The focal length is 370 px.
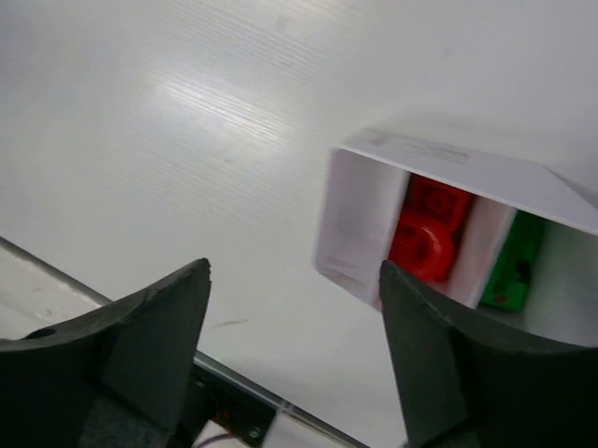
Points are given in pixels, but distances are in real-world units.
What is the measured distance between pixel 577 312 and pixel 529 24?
17.3cm

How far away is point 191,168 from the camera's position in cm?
34.6

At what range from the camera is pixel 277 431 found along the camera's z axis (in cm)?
44.4

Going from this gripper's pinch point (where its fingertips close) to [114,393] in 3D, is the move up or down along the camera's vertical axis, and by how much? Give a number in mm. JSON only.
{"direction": "down", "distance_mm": 18}

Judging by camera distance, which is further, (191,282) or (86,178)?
(86,178)

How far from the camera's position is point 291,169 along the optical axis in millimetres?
314

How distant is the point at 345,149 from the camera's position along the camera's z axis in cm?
21.8

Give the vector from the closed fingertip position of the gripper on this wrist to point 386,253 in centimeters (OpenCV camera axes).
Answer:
(5.3, 0.0, 7.0)

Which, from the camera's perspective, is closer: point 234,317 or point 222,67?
point 222,67

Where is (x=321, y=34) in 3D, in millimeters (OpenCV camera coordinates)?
(11, -136, 264)

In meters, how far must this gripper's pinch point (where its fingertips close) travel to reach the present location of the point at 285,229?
0.190

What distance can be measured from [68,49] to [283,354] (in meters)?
0.369

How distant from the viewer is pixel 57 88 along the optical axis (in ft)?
1.179

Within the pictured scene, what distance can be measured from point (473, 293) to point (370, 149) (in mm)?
98

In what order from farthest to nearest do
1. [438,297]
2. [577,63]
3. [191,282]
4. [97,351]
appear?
[577,63]
[191,282]
[438,297]
[97,351]

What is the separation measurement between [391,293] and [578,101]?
205mm

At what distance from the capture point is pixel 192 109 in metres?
0.321

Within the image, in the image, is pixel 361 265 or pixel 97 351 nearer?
pixel 97 351

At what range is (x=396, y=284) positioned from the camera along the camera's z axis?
0.396 ft

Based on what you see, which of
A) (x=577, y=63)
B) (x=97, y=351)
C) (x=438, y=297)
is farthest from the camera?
(x=577, y=63)

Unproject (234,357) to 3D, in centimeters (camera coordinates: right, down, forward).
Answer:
(-8.4, 16.0, 42.9)

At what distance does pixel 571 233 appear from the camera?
0.663ft

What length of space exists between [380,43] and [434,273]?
0.164 metres

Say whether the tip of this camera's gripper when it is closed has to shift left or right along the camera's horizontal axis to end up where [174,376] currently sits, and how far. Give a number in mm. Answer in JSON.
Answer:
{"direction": "left", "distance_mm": 35}

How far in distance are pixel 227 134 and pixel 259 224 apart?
8.6cm

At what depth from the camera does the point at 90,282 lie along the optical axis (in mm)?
463

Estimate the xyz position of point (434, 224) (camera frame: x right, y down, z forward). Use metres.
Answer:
(0.085, 0.002, 0.243)
